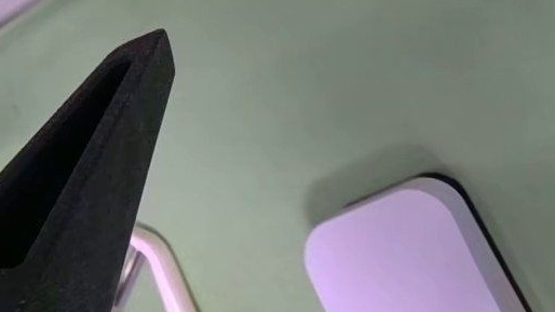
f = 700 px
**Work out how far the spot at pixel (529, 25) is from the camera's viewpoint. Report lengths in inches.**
About 8.2 inches.

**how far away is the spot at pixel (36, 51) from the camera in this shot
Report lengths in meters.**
About 0.315 meters.

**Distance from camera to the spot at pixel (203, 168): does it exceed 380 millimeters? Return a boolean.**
False

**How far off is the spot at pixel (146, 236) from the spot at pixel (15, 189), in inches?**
About 9.0 inches.

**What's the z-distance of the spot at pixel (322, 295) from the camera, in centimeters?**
About 25.0 centimeters.

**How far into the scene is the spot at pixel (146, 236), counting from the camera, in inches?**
About 12.3 inches.

